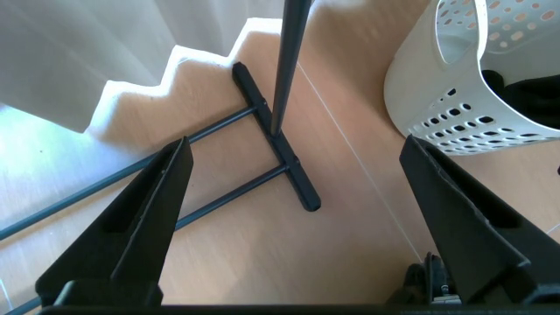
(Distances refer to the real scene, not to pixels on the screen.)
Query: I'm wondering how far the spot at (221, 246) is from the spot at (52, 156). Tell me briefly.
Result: Straight line: 449 millimetres.
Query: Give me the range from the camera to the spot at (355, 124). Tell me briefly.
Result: It's 719 millimetres away.
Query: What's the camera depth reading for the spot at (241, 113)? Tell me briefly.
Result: The spot at (241, 113) sits about 682 millimetres away.
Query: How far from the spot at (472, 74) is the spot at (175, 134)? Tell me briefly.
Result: ~595 millimetres
